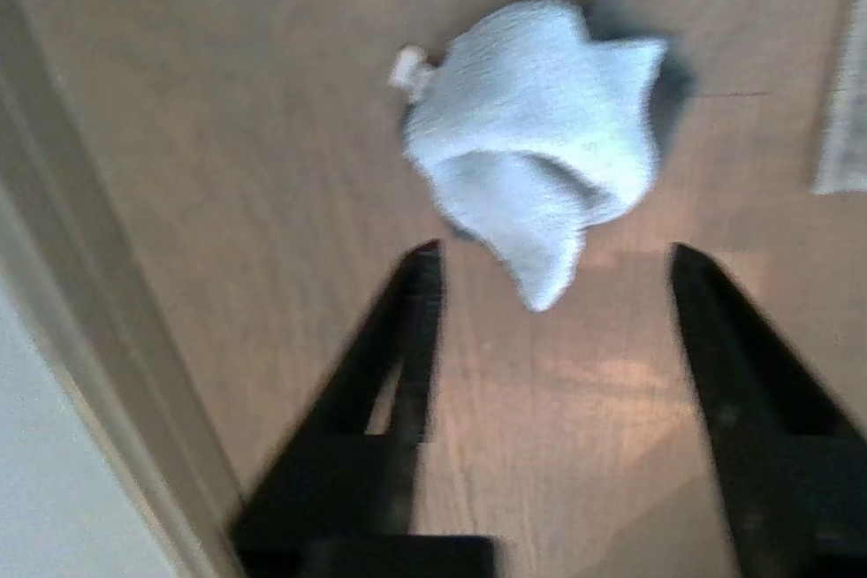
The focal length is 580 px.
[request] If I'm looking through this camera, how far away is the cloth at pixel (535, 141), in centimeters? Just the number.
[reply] 22.5
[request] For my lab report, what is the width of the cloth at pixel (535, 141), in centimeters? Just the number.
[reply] 10.5
